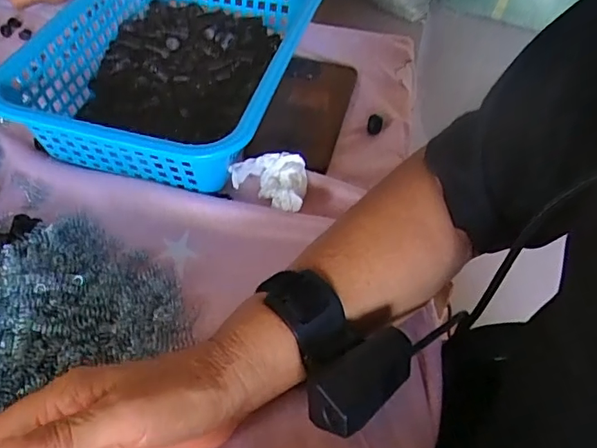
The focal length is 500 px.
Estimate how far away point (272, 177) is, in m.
0.407
